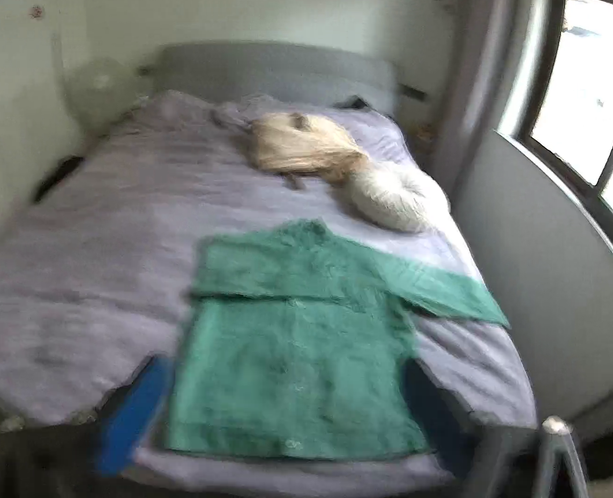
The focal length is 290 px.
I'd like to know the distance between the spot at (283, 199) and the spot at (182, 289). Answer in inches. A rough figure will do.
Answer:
21 in
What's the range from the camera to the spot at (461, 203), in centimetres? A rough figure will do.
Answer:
169 cm
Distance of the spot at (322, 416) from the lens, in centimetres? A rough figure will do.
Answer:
44 cm
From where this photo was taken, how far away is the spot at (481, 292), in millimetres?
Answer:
765 mm
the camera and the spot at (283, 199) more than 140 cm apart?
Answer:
No
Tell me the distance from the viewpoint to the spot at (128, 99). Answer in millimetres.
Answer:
1659 mm
